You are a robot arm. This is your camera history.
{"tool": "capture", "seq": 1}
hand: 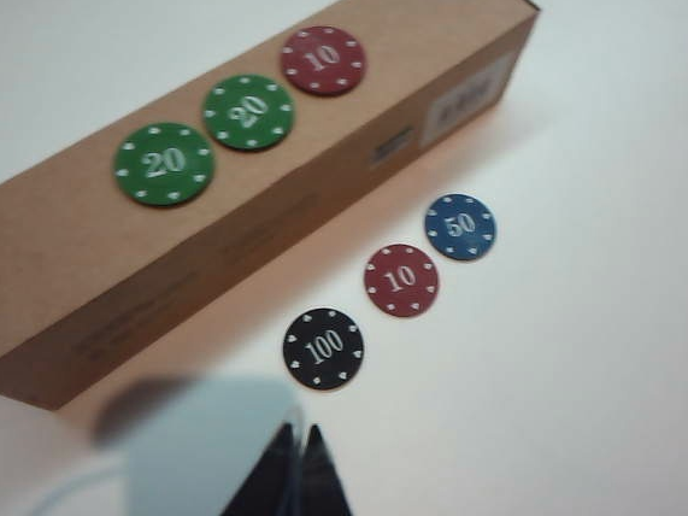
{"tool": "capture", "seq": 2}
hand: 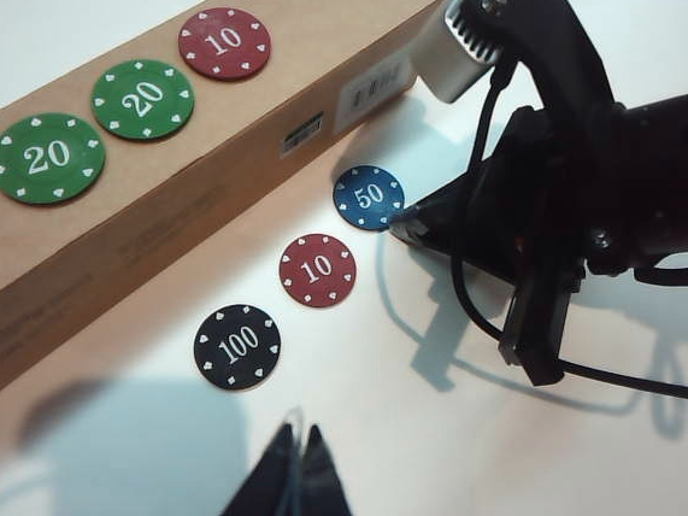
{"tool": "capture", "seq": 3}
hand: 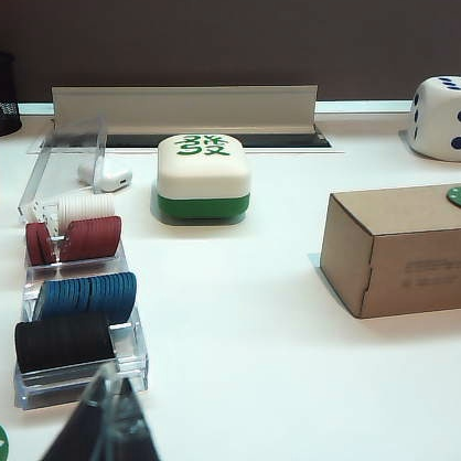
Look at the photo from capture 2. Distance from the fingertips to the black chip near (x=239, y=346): 6.3 in.
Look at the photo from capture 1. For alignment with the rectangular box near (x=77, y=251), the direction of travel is left.
